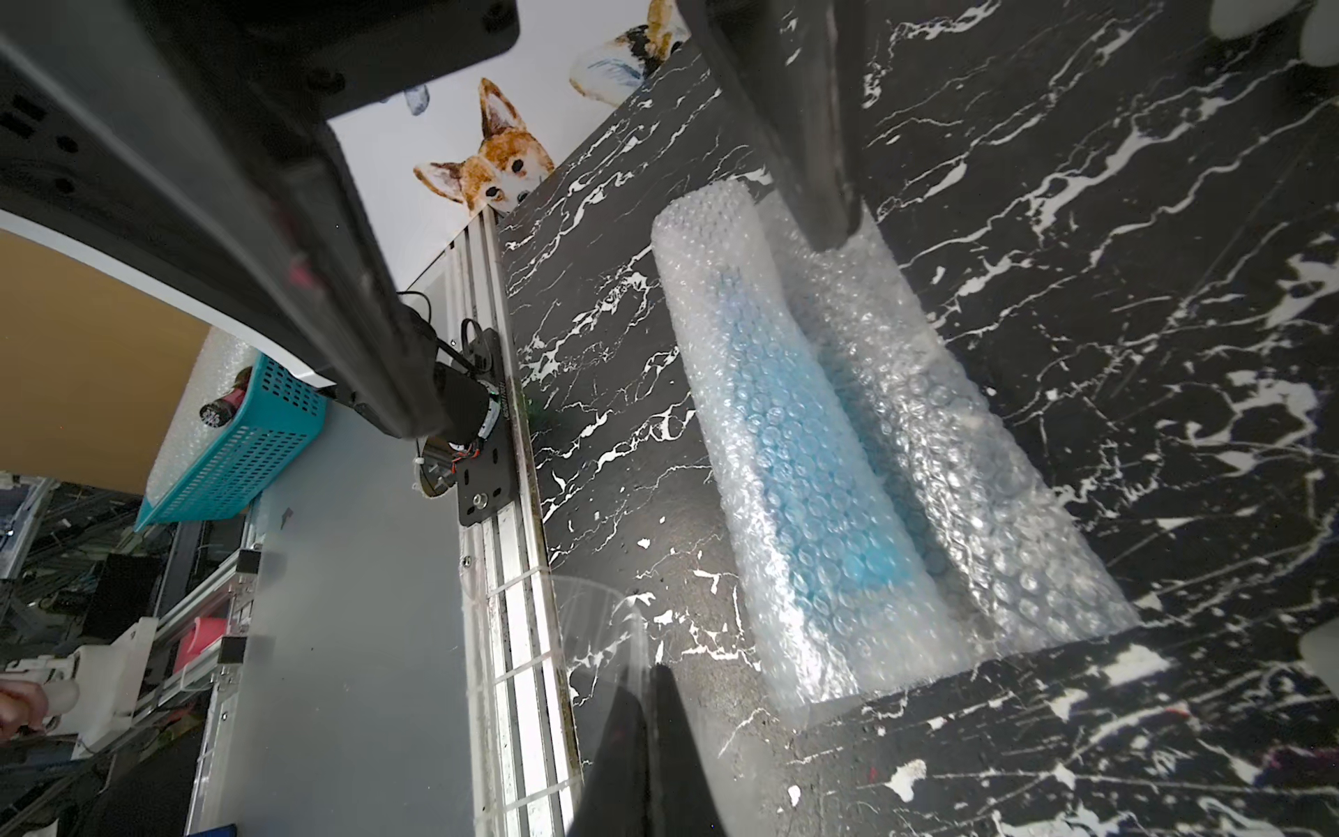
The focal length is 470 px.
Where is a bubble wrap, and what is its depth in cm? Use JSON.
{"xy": [858, 629], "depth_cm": 19.3}
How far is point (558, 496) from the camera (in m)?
0.391
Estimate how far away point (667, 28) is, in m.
0.524
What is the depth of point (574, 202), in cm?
52.5
